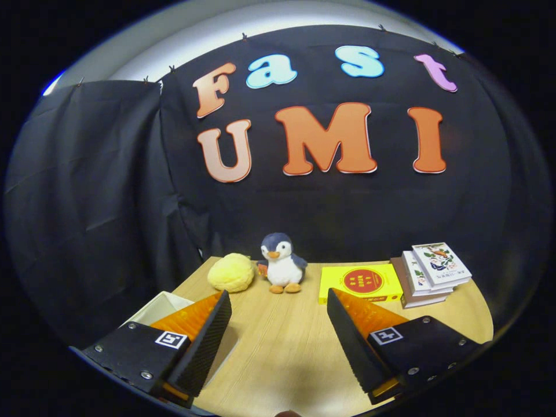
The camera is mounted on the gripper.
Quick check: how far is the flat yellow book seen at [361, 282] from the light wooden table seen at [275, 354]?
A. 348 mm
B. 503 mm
A.

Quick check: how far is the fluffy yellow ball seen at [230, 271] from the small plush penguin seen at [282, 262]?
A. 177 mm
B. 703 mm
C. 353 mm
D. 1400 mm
A.

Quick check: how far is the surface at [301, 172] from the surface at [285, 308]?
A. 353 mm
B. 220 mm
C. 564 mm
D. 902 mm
C.

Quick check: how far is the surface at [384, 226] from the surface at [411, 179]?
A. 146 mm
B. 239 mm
B.

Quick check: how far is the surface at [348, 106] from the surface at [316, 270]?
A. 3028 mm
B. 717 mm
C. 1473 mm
B.

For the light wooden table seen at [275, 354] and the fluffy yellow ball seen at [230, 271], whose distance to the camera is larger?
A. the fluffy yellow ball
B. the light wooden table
A.

